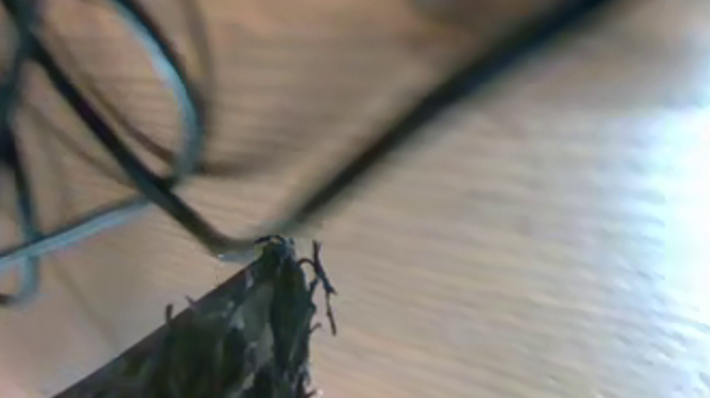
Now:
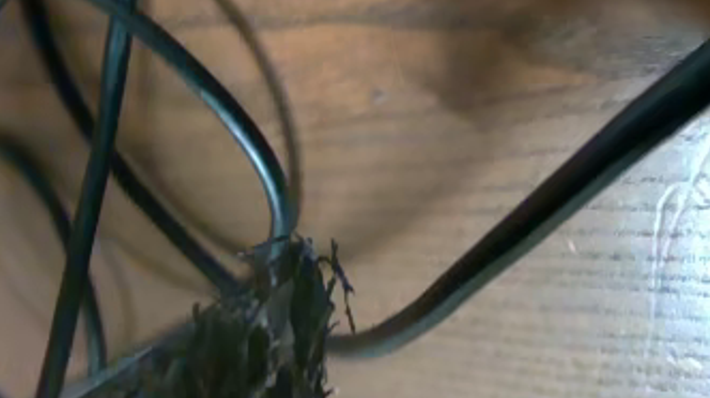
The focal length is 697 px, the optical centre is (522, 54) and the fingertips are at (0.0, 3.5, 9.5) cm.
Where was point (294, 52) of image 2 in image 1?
out of view
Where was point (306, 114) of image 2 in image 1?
[225, 31]
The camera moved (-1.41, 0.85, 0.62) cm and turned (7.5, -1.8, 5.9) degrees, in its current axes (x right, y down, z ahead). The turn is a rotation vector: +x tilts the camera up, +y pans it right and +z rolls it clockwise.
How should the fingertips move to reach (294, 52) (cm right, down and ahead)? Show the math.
Match in image 1: out of view, so can't triangulate
Depth by eye ≈ 13.3 cm
Right of the camera = (x - centre x) · depth / focal length = (294 - 522) · 13.3 / 697 = -4.4 cm
Down from the camera = (y - centre y) · depth / focal length = (52 - 54) · 13.3 / 697 = 0.0 cm
From the fingertips = (right, down, depth) - fingertips = (-4.4, 0.0, 13.3) - (0.0, 3.5, 9.5) = (-4.4, -3.5, 3.8) cm
Between the fingers? no
